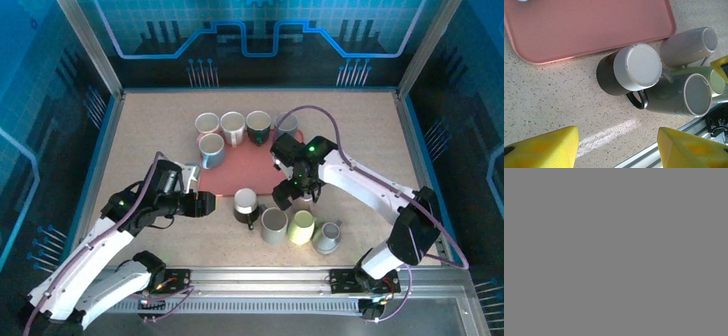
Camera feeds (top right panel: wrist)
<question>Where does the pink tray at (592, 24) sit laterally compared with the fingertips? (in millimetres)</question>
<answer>left 55 millimetres</answer>
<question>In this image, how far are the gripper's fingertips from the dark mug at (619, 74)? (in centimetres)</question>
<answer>roughly 12.2 centimetres</answer>
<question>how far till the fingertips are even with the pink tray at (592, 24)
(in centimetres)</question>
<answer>roughly 23.3 centimetres</answer>
